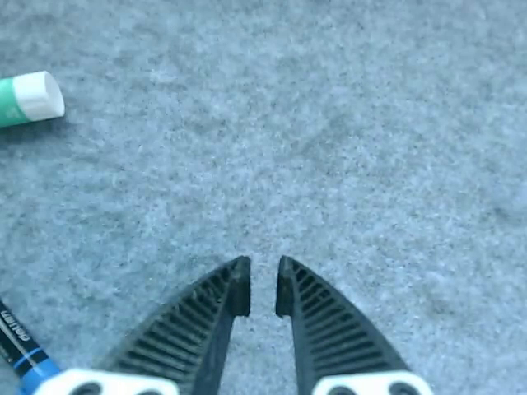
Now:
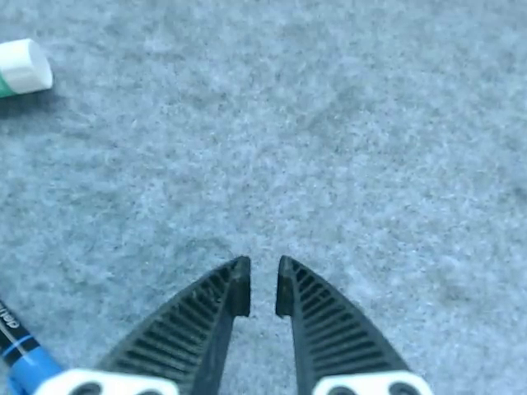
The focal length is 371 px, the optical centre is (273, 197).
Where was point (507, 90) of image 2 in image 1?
[486, 116]
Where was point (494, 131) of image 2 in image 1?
[474, 154]
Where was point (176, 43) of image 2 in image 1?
[179, 74]
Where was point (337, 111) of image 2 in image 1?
[328, 136]
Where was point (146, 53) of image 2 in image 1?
[151, 84]
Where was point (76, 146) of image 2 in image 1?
[86, 170]
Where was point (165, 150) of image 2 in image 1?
[169, 172]
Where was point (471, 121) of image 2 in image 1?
[453, 145]
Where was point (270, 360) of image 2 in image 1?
[267, 371]
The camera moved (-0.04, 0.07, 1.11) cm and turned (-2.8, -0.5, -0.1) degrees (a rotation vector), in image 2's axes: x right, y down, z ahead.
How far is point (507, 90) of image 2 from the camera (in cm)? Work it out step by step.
Match in image 1: (486, 116)
Lens distortion: small
Without the rotation = (486, 116) rotated by (2.8, 0.5, 0.1) degrees = (493, 97)
Shift in x = 493 − 507 = -14 px
Pixels from centre = 493 − 273 = 220 px
Depth = (focal length × move right − pixels from centre × move ahead) / shift = (371 × (-0.04) − 220 × 1.11) / (-14) = (-14.84 − 244.2) / (-14) = -259.04 / (-14) = 18.5 cm
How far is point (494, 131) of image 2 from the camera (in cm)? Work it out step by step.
Match in image 1: (474, 154)
Lens distortion: small
Without the rotation = (474, 154) rotated by (2.8, 0.5, 0.1) degrees = (480, 136)
Shift in x = 480 − 494 = -14 px
Pixels from centre = 480 − 273 = 207 px
Depth = (focal length × move right − pixels from centre × move ahead) / shift = (371 × (-0.04) − 207 × 1.11) / (-14) = (-14.84 − 229.77) / (-14) = -244.61 / (-14) = 17.5 cm
